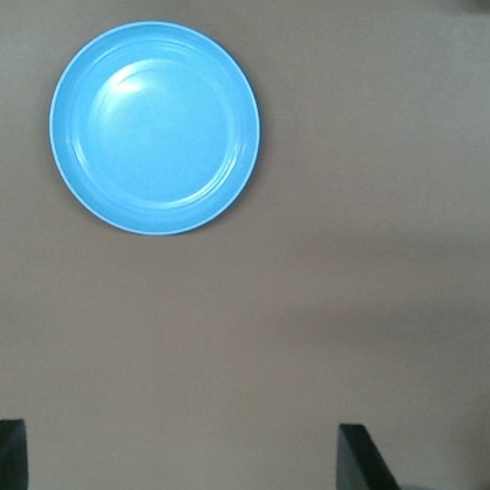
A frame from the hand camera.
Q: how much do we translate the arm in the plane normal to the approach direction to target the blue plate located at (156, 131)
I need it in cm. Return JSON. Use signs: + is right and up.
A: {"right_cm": -5.0, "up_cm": 12.8}
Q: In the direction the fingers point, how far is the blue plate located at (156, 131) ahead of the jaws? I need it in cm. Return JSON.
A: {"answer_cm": 37.3}
